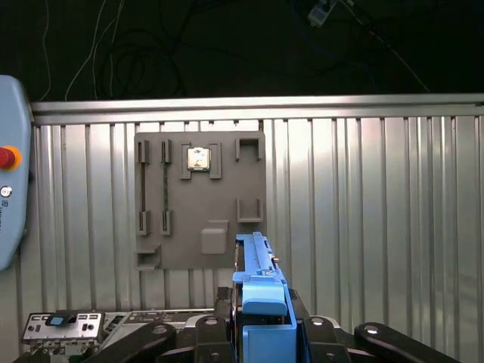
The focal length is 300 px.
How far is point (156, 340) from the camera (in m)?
0.097
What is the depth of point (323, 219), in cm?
48.3
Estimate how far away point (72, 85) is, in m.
1.293
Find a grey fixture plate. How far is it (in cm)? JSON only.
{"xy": [200, 200], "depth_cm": 47.1}
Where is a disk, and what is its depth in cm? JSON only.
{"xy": [199, 158], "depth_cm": 45.8}
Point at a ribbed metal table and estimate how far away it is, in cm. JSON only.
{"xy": [378, 212], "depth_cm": 48.4}
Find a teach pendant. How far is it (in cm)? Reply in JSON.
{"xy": [9, 190], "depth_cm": 43.8}
